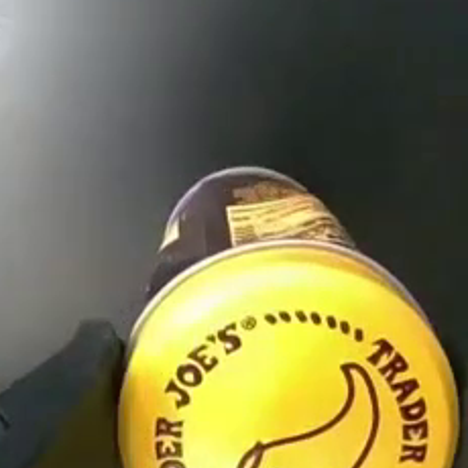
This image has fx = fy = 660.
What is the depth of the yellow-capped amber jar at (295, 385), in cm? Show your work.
Real size ≈ 4.6 cm
Opposite edges: (132, 331), (457, 440)
Size in the image = √((457 - 132)² + (440 - 331)²) = 343 px
Depth = focal length × real size / size in the image = 660 × 4.6 / 343 = 8.9 cm
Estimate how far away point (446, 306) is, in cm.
21.1
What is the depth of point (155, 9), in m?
0.182
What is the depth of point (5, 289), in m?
0.204
